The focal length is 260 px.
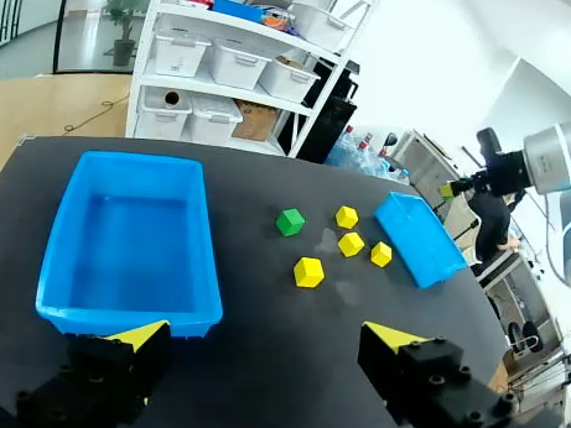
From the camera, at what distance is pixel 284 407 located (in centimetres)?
22.6

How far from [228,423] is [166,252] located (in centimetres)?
21.4

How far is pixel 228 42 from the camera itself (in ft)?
4.329

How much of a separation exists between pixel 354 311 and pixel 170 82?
52.56 inches

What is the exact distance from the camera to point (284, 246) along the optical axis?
403mm

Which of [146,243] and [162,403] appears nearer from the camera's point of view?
[162,403]

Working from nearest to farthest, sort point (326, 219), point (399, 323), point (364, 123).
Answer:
point (399, 323)
point (326, 219)
point (364, 123)

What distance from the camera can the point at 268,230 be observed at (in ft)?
1.355

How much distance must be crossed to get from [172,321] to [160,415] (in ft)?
0.346

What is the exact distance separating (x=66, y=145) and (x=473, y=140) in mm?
4149

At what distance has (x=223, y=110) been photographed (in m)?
1.476

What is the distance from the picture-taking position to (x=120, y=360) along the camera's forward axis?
0.056 metres

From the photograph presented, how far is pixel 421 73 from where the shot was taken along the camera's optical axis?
6.779 feet

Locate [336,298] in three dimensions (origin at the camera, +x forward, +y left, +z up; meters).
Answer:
(0.374, -0.078, -0.126)

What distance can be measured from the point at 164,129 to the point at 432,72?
253.0cm

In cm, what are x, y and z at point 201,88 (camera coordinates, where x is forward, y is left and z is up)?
(123.2, 43.6, 68.2)

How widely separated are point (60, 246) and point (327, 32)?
1595mm

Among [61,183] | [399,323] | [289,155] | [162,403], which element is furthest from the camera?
[289,155]

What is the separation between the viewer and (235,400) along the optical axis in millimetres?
214

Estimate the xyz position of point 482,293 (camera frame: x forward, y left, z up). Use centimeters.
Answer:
(65.4, -66.2, -24.7)

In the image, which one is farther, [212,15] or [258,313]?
[212,15]

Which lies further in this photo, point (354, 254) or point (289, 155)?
point (289, 155)

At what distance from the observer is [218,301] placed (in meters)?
0.214
